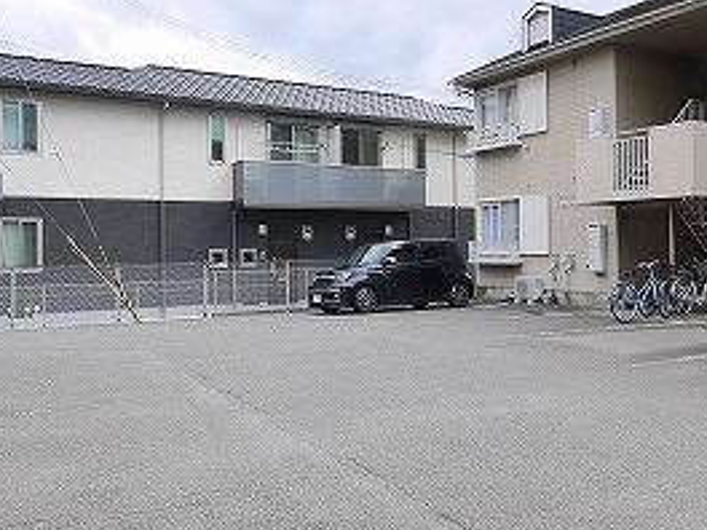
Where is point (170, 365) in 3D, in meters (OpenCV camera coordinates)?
(-2.24, 1.22, 10.24)

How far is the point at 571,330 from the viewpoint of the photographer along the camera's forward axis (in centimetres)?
1338

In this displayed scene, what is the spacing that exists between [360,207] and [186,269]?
6.10 meters

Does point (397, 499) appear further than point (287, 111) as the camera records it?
No

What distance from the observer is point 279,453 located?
5.72m

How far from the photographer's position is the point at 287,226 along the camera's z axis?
991 inches

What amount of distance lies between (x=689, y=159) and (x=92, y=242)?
15.2 metres

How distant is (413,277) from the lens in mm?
18884

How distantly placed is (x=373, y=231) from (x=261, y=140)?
4.91 metres

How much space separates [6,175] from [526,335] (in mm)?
14300

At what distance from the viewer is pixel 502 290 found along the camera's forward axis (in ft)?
67.5

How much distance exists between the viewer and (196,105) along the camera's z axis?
916 inches

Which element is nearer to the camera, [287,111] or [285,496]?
[285,496]

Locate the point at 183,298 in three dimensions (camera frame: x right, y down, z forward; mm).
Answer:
(-4117, 797, 20235)

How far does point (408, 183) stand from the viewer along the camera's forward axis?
2653cm

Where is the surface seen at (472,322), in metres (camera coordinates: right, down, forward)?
(2.21, 1.05, 15.20)

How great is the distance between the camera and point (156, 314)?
63.3ft

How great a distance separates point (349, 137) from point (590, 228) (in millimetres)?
10735

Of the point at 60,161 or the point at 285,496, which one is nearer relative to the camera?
the point at 285,496

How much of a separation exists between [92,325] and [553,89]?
37.0 ft

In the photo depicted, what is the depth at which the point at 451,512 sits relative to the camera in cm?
440
